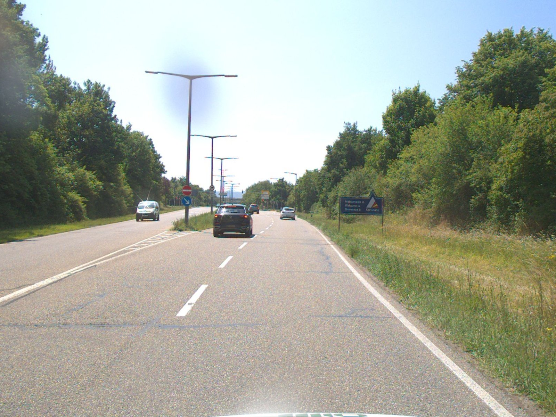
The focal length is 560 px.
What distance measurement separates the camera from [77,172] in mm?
53778

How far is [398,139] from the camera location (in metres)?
51.5

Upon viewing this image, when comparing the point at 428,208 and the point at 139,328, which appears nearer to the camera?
the point at 139,328

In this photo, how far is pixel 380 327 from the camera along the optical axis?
712cm

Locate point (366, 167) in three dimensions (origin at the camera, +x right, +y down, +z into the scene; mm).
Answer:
(11876, -5241, 74955)

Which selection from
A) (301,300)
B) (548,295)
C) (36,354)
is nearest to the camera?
(36,354)

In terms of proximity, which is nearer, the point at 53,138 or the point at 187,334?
the point at 187,334

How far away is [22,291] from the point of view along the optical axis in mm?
9926

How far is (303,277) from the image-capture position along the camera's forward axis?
39.8 ft

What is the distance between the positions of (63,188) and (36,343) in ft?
139

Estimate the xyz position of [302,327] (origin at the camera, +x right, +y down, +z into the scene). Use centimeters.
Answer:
(31, 143, 706)

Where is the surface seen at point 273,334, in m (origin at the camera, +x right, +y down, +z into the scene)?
(-0.05, 1.45, 6.81)

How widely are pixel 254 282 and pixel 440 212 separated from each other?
27661mm

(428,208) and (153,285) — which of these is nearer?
(153,285)

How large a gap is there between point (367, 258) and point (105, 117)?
54840 millimetres

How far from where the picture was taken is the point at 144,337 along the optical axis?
6.51 metres

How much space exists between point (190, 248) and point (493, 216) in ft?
58.4

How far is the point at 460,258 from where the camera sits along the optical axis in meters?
18.3

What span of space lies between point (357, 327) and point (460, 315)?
1.40m

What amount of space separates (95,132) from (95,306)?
57027 mm

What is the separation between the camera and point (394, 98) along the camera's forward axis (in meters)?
53.5

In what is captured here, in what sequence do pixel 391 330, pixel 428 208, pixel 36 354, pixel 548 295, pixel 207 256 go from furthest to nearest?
pixel 428 208, pixel 207 256, pixel 548 295, pixel 391 330, pixel 36 354

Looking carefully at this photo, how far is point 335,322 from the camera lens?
24.6 feet
